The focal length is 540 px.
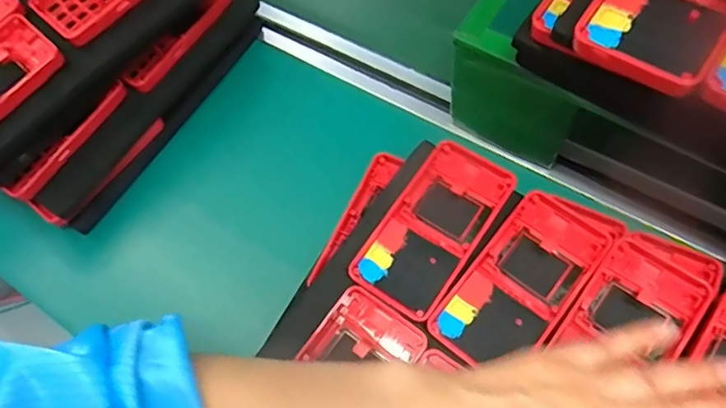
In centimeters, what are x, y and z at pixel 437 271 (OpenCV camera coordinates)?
(4.8, 4.4, 35.1)

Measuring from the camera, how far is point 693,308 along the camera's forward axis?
325mm

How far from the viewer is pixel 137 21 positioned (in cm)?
42.9

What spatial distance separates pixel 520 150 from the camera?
16.93 inches

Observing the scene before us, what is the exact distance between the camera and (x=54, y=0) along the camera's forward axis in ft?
1.429

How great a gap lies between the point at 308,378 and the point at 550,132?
25.6 centimetres

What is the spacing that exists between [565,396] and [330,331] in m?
0.150

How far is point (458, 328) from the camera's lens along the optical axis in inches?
13.31

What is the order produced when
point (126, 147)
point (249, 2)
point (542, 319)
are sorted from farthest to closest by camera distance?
1. point (249, 2)
2. point (126, 147)
3. point (542, 319)

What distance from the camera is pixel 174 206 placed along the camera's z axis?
0.500 m

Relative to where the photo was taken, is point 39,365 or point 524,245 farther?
point 524,245

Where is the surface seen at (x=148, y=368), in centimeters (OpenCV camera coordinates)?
(-11.1, 8.5, 27.9)

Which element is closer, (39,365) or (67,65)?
(39,365)

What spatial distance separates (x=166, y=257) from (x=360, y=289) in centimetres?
24.7

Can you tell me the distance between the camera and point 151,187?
0.481m

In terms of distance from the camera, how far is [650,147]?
51.6 cm

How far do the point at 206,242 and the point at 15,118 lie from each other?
0.643 ft

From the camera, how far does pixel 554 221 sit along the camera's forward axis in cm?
37.0

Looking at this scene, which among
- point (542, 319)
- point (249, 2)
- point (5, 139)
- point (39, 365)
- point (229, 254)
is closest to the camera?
point (39, 365)

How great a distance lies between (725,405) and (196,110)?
17.37 inches

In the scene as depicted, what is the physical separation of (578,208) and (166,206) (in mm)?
351

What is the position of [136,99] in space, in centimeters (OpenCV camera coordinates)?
(-19.3, -8.9, 46.1)

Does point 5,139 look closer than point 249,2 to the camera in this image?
Yes
